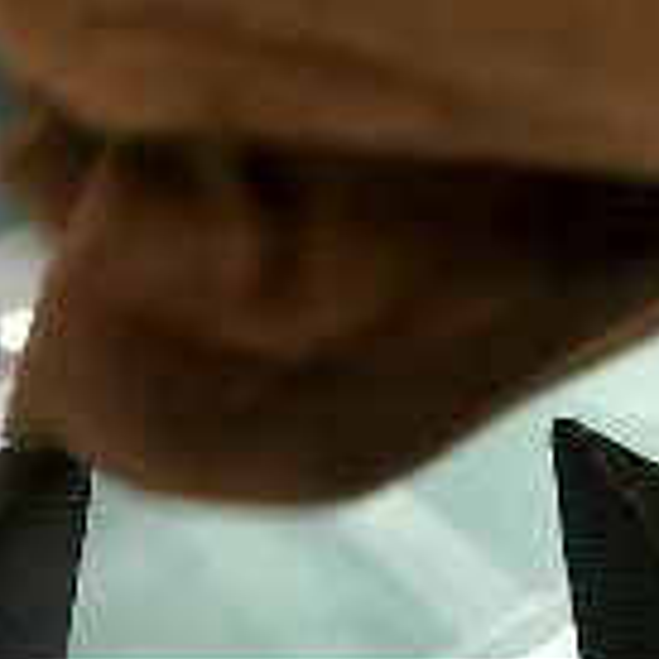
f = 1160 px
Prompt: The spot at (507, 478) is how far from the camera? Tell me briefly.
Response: 0.285 metres from the camera.

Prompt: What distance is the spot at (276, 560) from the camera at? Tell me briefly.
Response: Close to 0.238 metres.

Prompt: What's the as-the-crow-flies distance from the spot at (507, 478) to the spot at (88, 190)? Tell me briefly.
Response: About 0.154 metres apart.

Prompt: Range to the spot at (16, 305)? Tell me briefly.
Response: Roughly 0.171 metres.

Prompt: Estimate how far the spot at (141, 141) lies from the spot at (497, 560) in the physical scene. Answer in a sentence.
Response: They're about 0.174 metres apart.

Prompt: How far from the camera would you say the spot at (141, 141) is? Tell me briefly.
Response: Roughly 0.166 metres from the viewpoint.

